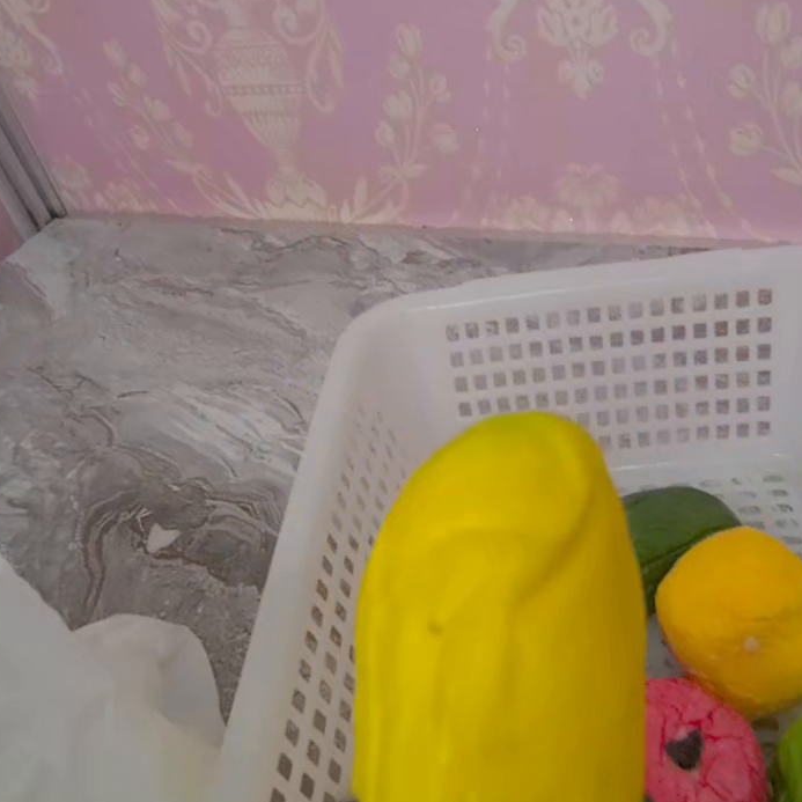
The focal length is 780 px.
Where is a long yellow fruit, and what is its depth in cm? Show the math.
Pixel: (501, 593)
Edge pixels: (355, 760), (642, 760)
Size in the image = 642 − 355 = 287 px
Physical size ≈ 2.9 cm
Depth = focal length × physical size ÷ size in the image = 780 × 2.9 ÷ 287 = 7.9 cm
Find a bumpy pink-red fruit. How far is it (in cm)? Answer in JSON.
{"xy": [703, 747], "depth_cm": 25.7}
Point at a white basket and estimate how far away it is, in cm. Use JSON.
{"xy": [764, 375], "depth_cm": 39.2}
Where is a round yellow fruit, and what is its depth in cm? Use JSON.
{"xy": [741, 617], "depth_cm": 28.7}
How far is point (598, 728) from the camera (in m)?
0.08
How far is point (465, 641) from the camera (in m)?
0.07
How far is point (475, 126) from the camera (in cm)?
62.2
